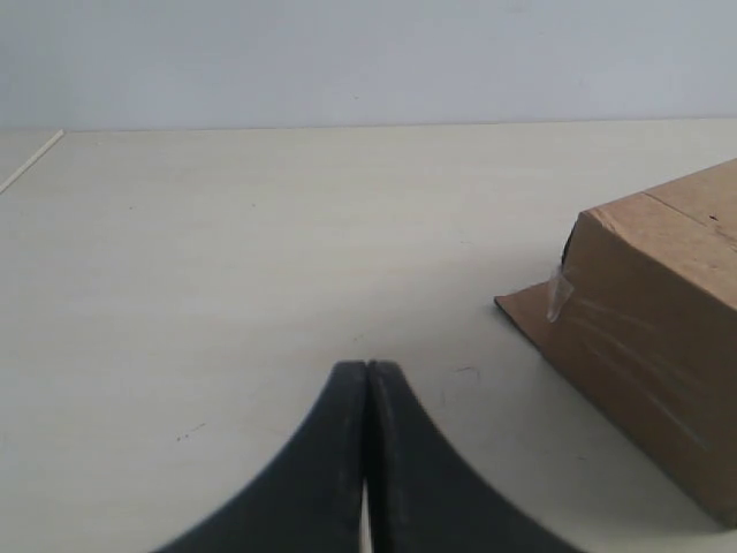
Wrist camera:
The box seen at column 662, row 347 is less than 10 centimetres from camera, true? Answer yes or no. no
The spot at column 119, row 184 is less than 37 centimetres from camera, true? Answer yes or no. no
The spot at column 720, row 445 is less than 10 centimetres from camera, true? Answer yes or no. no
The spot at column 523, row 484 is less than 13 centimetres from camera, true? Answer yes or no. no
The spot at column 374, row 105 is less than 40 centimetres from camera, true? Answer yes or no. no
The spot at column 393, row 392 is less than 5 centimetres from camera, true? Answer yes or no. no
